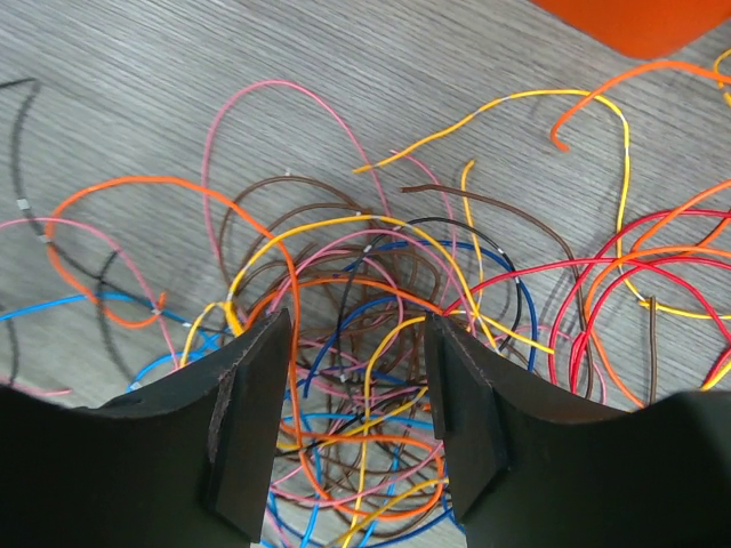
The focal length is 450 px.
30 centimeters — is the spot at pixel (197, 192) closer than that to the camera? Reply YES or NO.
YES
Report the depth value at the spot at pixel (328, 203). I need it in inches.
Looks like 7.2 inches.
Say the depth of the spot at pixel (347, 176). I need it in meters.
The depth is 0.187 meters.
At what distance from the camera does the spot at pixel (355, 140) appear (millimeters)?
The depth is 185 millimeters.
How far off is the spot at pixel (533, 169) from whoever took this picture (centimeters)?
It's 18.1 centimeters away.
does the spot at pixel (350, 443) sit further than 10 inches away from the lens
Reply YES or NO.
NO
